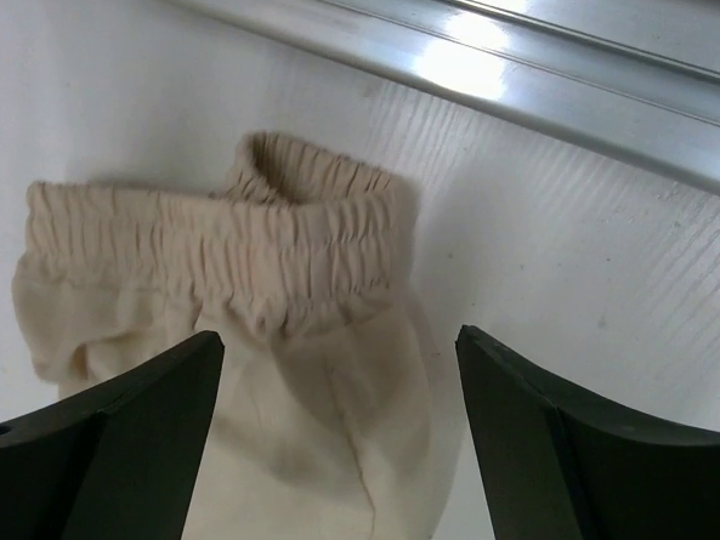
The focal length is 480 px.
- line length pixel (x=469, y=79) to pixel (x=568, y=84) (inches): 1
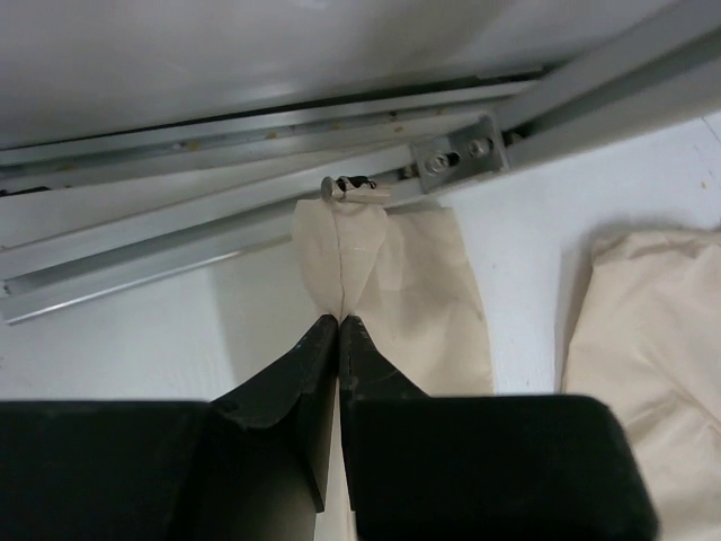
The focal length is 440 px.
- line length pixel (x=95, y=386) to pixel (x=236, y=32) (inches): 9
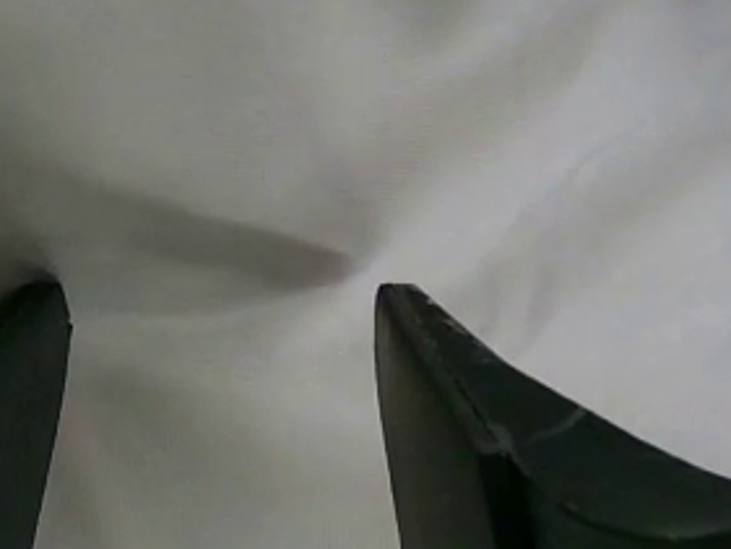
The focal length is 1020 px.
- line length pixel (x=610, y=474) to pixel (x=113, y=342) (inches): 4
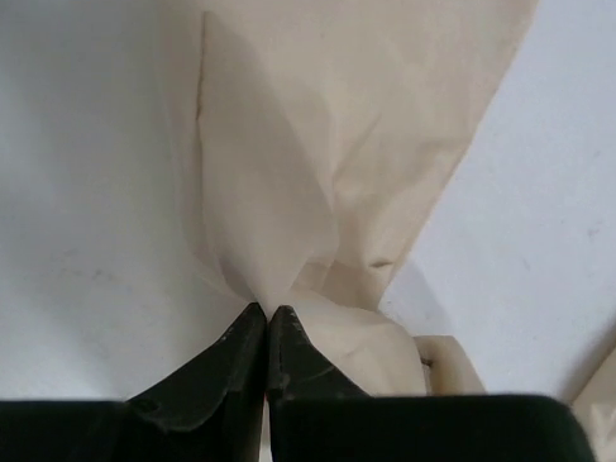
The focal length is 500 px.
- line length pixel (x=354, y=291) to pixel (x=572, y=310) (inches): 8
